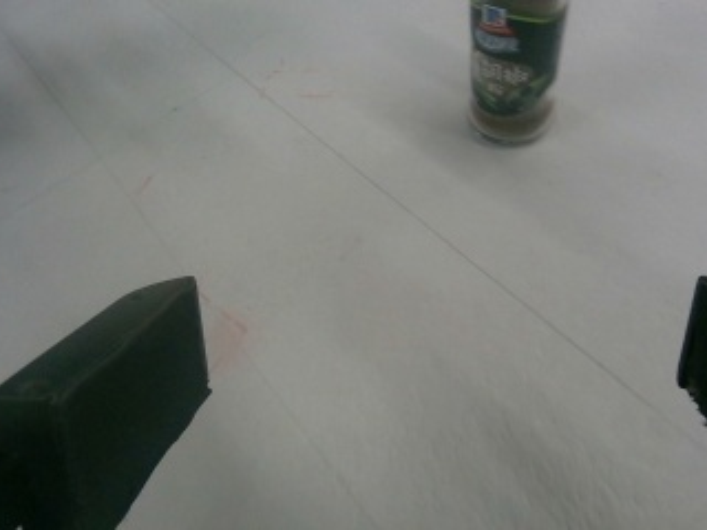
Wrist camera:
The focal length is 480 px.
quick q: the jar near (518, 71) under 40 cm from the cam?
Yes
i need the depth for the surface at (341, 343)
The depth is 19 cm.
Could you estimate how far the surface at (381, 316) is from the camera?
That's 19 cm.
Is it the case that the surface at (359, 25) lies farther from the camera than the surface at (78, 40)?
No
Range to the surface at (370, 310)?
Around 19 cm.
